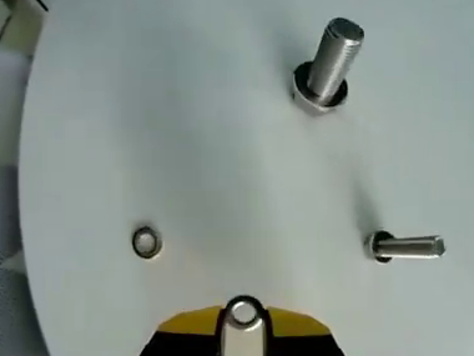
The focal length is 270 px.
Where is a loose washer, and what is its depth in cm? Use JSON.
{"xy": [146, 242], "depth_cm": 14.4}
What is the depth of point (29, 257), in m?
0.145
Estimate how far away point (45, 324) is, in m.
0.135
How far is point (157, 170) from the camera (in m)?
0.152
